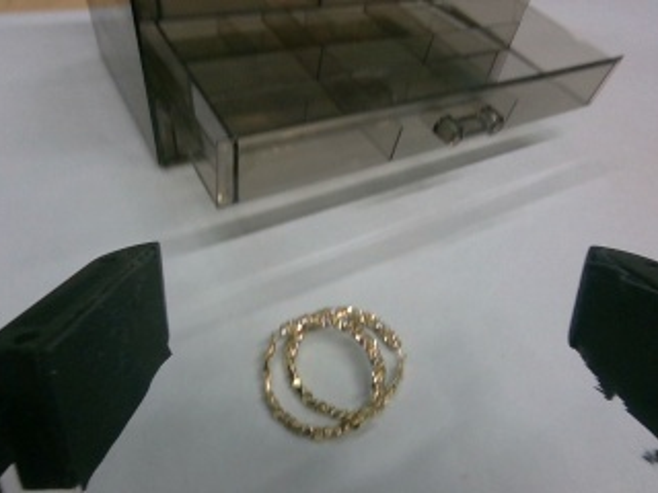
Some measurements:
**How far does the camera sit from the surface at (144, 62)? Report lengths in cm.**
18.2 cm, roughly.

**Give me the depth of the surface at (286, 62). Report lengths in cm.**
Depth: 21.8 cm.

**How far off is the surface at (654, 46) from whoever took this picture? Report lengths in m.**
0.441 m from the camera.

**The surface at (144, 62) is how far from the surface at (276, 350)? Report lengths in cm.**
I get 12.8 cm.

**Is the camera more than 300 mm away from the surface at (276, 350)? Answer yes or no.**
No.

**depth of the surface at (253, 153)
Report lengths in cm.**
About 15.1 cm.

